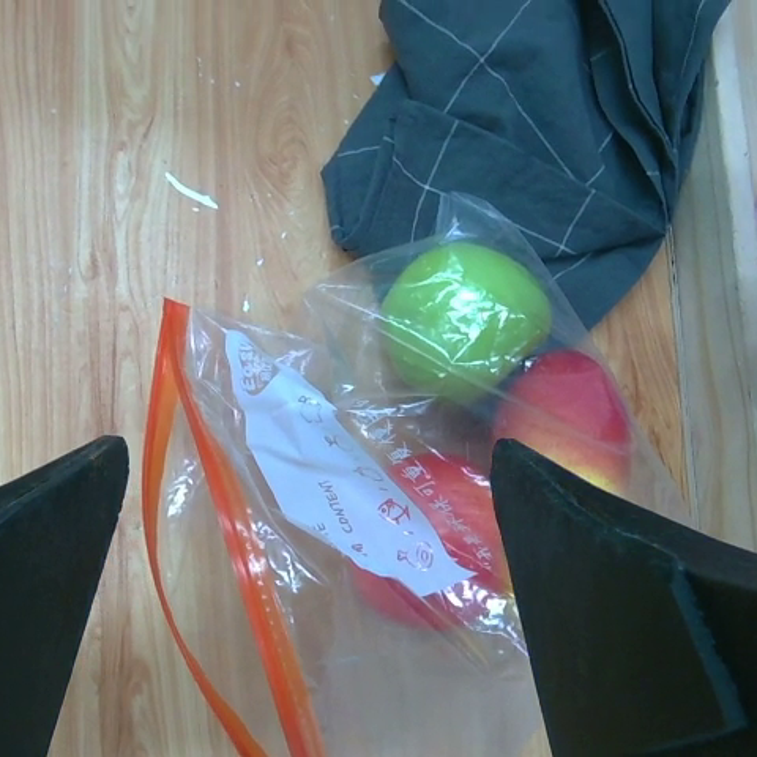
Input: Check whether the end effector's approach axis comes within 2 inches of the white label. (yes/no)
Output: No
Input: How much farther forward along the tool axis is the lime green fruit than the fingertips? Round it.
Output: Approximately 5 inches
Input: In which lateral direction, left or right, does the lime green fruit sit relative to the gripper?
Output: Right
